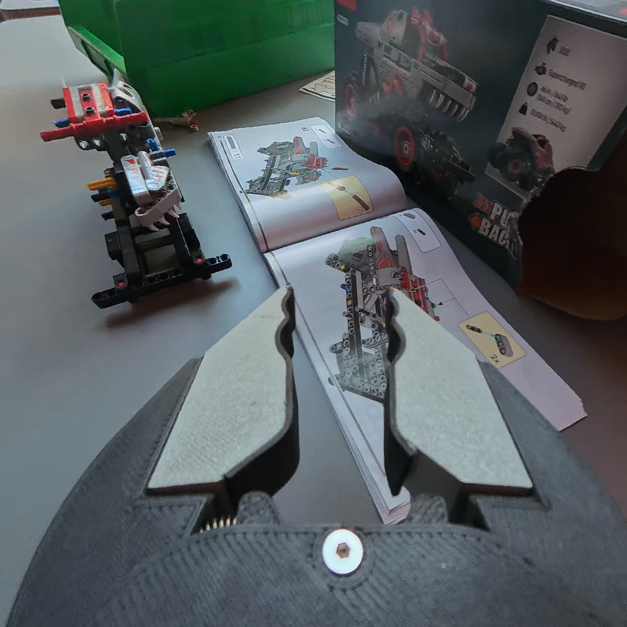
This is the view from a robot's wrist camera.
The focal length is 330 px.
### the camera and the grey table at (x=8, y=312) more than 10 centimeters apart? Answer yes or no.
yes

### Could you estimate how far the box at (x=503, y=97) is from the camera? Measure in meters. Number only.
0.180

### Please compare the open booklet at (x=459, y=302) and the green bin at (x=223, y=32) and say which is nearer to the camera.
open booklet

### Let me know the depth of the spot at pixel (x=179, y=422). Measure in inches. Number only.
3.0

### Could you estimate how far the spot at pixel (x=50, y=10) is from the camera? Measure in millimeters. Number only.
664

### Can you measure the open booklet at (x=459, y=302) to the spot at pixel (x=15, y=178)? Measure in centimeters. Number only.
40.8

